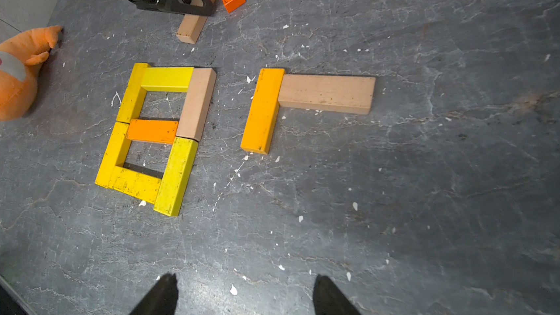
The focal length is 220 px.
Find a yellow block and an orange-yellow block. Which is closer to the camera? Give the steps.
Yellow block: pixel (177, 172), depth: about 27.1 cm
Orange-yellow block: pixel (157, 131), depth: about 29.9 cm
Comparison: 27.1 < 29.9
Closer to the camera: yellow block
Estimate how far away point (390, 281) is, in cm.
18.3
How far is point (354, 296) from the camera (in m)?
0.189
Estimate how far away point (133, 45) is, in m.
0.387
